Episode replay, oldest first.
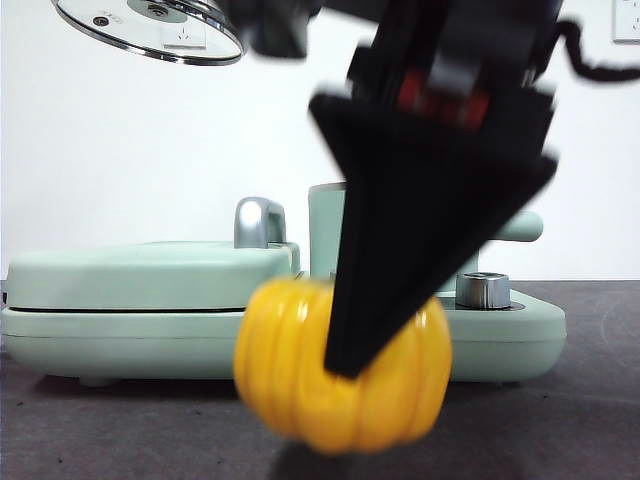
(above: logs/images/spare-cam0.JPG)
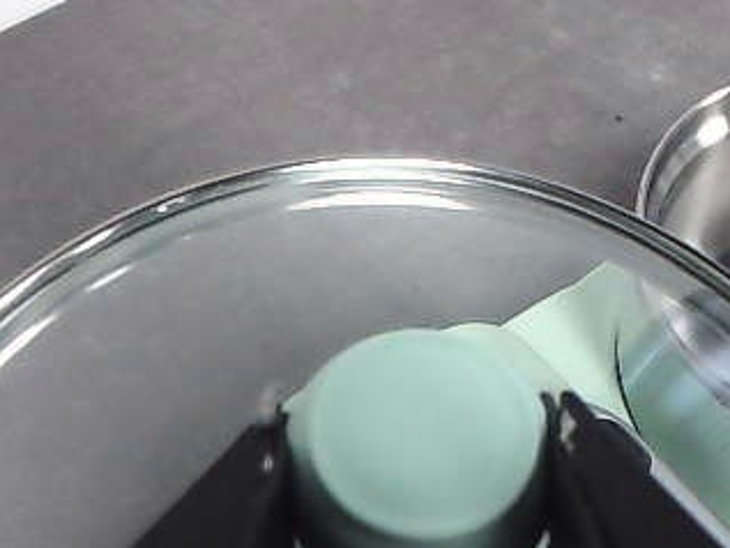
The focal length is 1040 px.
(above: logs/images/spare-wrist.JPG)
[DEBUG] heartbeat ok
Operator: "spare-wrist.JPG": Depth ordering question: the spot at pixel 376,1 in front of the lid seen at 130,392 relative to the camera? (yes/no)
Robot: No.
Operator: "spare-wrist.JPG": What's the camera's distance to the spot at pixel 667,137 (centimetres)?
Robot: The z-distance from the camera to the spot at pixel 667,137 is 35.2 cm.
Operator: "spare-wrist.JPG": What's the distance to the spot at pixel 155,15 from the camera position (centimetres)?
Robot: Seen from the camera, the spot at pixel 155,15 lies at a depth of 63.5 cm.
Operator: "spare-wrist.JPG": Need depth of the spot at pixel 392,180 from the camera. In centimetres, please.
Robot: From the lens, the spot at pixel 392,180 is about 18.8 cm away.
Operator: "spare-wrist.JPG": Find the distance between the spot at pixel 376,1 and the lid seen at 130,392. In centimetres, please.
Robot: The estimated distance from the lid seen at 130,392 to the spot at pixel 376,1 is 48.9 cm.
